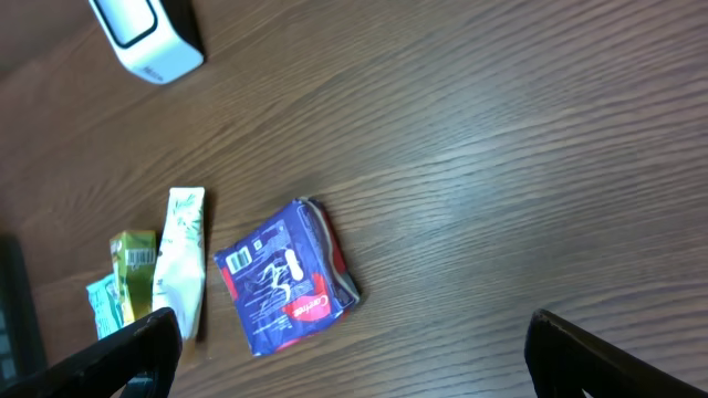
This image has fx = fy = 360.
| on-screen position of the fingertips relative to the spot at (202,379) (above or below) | above |
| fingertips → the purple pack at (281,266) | 10 inches |
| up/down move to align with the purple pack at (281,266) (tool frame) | 5 inches down |
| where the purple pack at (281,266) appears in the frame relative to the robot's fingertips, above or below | above |
